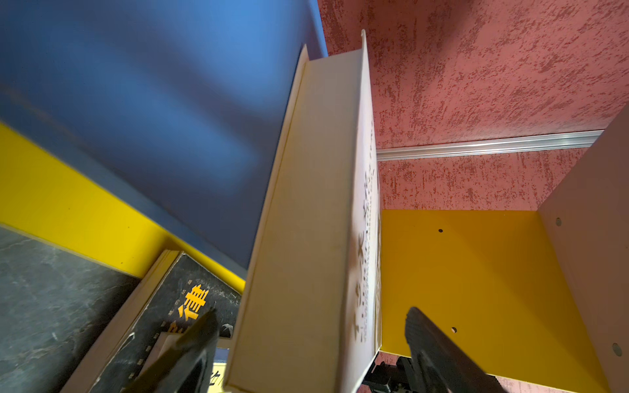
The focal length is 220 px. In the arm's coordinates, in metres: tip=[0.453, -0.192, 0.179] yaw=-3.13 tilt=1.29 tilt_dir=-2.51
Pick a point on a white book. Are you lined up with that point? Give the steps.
White book: pixel (306, 334)
Going straight down, the gripper lands at: (77, 288)
Gap right in the image ≈ -0.021 m (measured parallel to the ground, though from here the point appears right of the landing spot)
Gap up in the image ≈ 0.005 m (measured parallel to the ground, though from here the point appears below the landing spot)
Image right, in the arm's axes = (cos(yaw), sin(yaw)) = (cos(-3.13), sin(-3.13)) = (-1.000, -0.012)
Image up, in the arm's axes = (-sin(yaw), cos(yaw)) = (0.012, -1.000)
Move = gap right * image right + gap up * image up = -0.021 * (-1.000, -0.012) + 0.005 * (0.012, -1.000) = (0.021, -0.005) m
Target = tip + move = (0.453, -0.192) + (0.021, -0.005) = (0.474, -0.197) m
Distance to move = sqrt(0.021^2 + (-0.005)^2) = 0.022 m
Lined up (within 0.02 m)? 0.022 >= 0.02, so no
